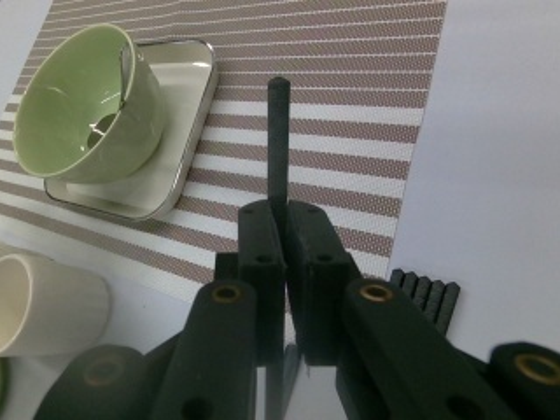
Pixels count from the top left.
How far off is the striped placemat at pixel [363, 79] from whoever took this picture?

I'd say 25.1cm.

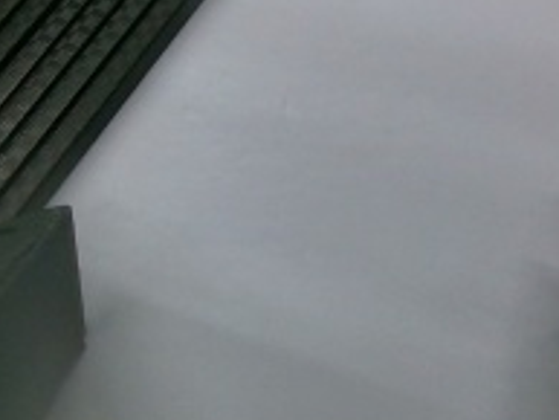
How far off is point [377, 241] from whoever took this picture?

I'd say 11.1cm.

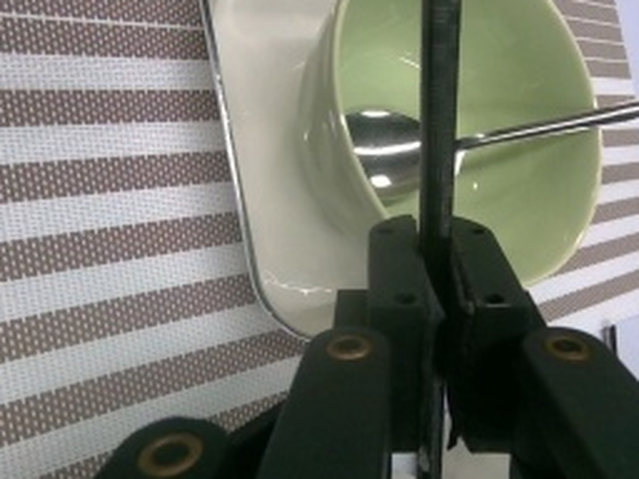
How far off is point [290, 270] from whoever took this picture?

I'd say 20.5cm.

